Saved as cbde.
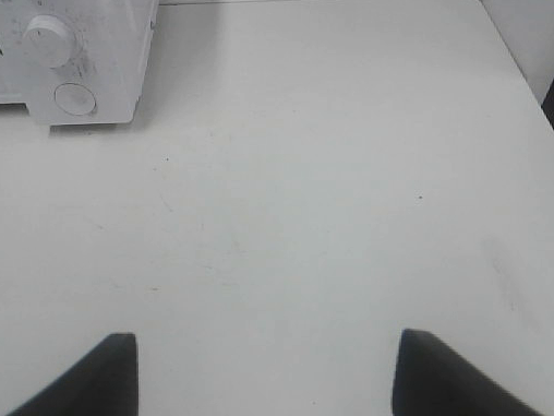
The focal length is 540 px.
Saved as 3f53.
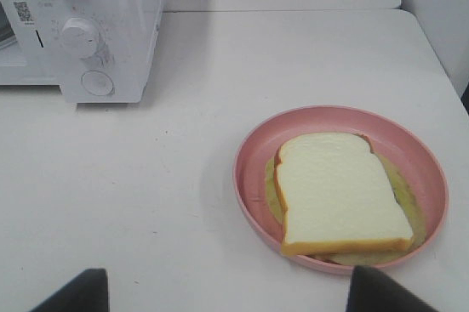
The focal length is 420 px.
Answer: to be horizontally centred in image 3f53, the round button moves right.
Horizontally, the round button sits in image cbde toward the left.
